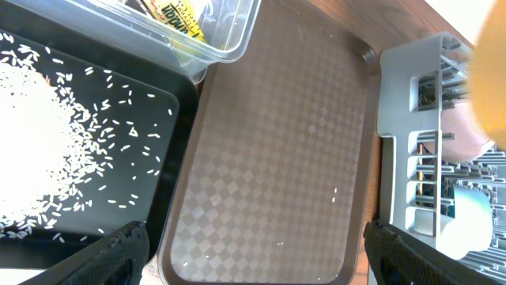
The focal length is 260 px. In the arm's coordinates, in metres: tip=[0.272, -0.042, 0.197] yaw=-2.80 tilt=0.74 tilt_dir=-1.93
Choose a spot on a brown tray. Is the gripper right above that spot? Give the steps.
Brown tray: pixel (264, 226)
Spot straight below the gripper: (155, 189)
Error right in the image ≈ 0.136 m
Error up in the image ≈ -0.054 m
Image right, in the arm's axes = (cos(yaw), sin(yaw)) = (cos(-2.80), sin(-2.80)) = (-0.942, -0.335)
Image up, in the arm's axes = (-sin(yaw), cos(yaw)) = (0.335, -0.942)
Move = error right × image right + error up × image up = 0.136 × (-0.942, -0.335) + (-0.054) × (0.335, -0.942) = (-0.146, 0.005) m
Goal = tip + move = (0.272, -0.042) + (-0.146, 0.005) = (0.126, -0.037) m
Length of the move = √((-0.146)² + 0.005²) = 0.146 m
Lined up (within 0.02 m)? 0.146 ≥ 0.02, so no
